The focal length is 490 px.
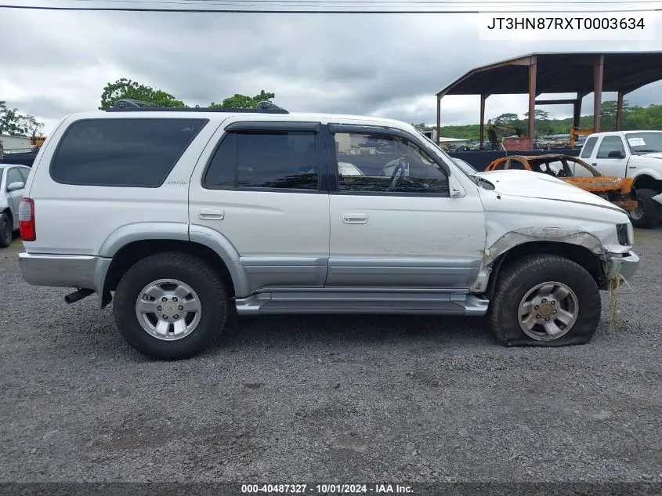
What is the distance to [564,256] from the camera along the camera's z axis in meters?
4.25

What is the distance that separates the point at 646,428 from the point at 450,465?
130 centimetres

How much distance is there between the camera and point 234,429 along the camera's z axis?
2.98 metres

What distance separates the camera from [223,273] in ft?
13.4

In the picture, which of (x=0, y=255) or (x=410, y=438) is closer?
(x=410, y=438)

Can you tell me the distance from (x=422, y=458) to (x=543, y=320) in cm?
201

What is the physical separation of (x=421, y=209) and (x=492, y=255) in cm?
69

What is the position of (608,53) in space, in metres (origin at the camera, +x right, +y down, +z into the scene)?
(9.76, -6.83, 17.36)

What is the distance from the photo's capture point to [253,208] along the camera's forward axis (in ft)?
12.6

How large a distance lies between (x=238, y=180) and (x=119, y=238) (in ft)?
3.29

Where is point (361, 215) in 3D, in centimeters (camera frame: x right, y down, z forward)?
(24, -26, 388)

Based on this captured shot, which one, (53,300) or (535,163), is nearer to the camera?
(53,300)

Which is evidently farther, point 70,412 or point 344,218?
point 344,218

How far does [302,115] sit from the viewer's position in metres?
4.07

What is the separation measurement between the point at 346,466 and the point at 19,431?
6.52 feet

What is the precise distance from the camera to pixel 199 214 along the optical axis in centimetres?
381

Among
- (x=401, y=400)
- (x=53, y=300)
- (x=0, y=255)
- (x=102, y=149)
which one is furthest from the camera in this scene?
(x=0, y=255)

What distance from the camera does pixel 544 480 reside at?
98.0 inches

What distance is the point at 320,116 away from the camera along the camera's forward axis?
13.4 ft

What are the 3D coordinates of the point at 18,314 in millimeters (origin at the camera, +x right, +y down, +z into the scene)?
(-3301, 703, 5211)

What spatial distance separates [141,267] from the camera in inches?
152

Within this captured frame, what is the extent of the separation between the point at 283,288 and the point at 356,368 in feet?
2.84

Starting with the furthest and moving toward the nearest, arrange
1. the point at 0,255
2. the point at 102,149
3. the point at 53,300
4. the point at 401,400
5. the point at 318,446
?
the point at 0,255 > the point at 53,300 > the point at 102,149 > the point at 401,400 > the point at 318,446
